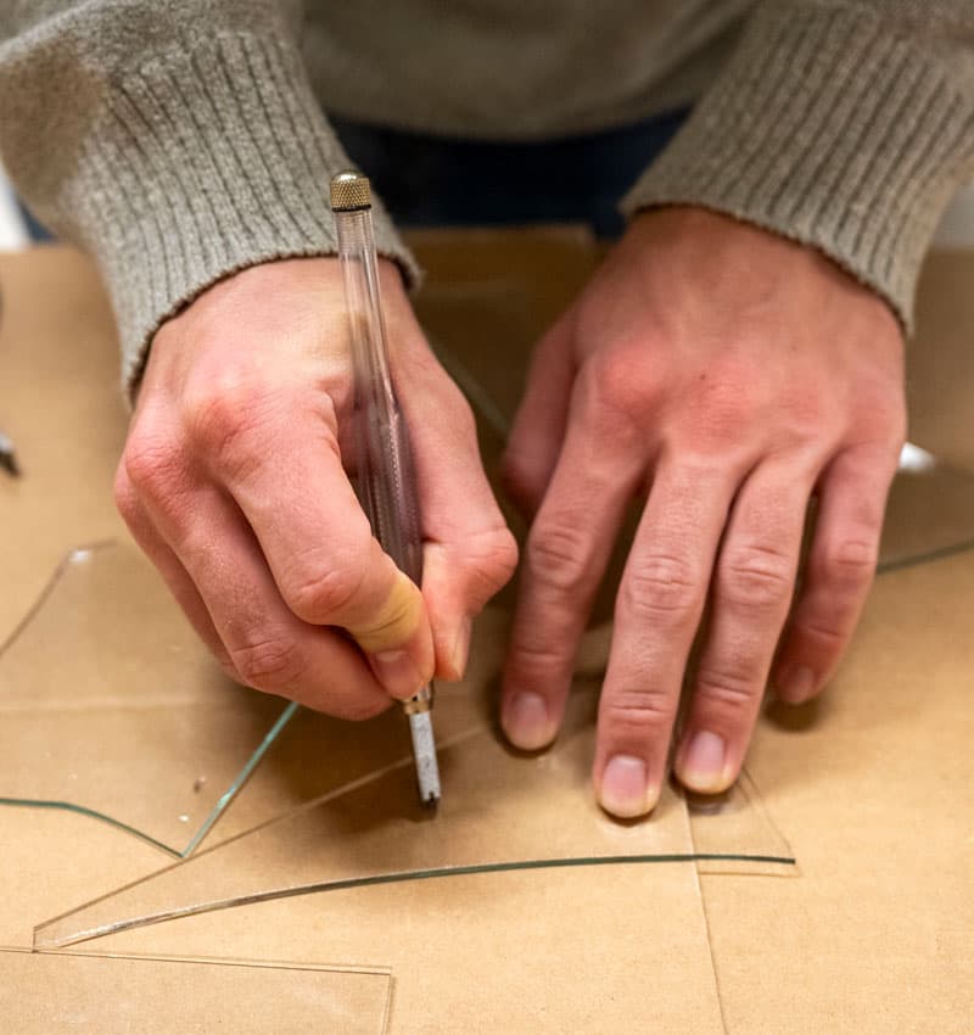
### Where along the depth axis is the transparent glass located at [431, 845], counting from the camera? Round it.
0.41 m

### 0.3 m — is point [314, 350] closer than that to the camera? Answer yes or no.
no

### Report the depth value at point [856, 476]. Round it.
0.45 m

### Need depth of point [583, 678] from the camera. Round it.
0.46 m

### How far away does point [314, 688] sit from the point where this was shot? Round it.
0.40 m

